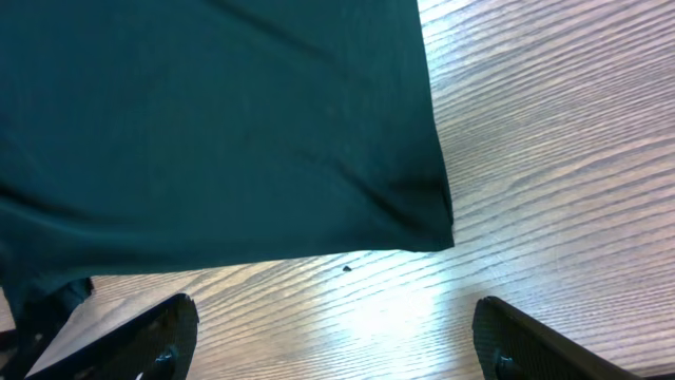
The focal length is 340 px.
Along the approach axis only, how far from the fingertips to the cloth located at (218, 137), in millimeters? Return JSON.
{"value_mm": 221}
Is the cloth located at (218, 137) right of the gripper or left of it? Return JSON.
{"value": "left"}
